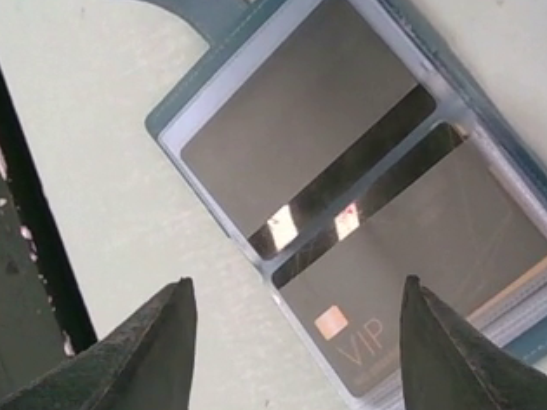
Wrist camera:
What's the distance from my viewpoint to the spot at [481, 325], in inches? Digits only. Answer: 9.4
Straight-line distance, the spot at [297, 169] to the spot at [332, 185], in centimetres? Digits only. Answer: 1.4
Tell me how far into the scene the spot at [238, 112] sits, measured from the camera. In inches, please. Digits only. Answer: 10.7
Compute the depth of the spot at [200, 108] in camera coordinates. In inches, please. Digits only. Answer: 11.0
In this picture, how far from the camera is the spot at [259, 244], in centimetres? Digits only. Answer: 27.5
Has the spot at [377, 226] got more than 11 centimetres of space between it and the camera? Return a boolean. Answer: True
